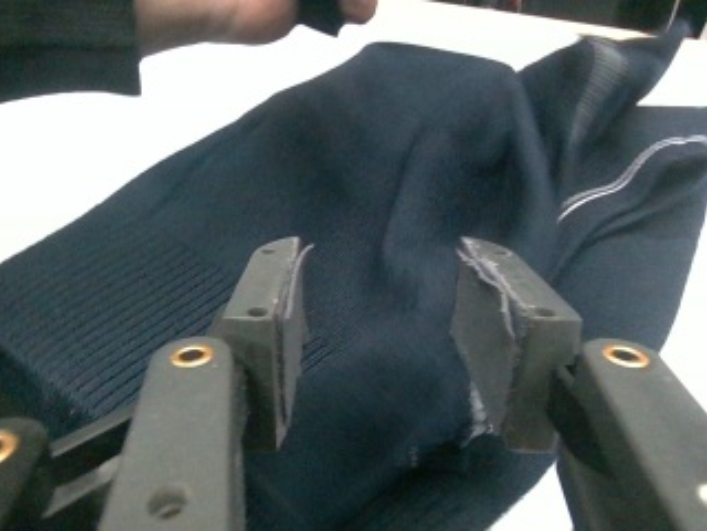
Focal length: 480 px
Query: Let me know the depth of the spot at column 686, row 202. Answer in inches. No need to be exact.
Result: 9 in
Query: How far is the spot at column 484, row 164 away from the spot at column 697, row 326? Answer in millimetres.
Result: 115 mm
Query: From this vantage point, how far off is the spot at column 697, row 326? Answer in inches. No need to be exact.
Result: 7 in
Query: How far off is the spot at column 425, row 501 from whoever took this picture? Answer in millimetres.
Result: 140 mm
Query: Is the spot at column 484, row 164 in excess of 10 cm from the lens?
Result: yes
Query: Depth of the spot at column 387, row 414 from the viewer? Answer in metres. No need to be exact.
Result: 0.15 m
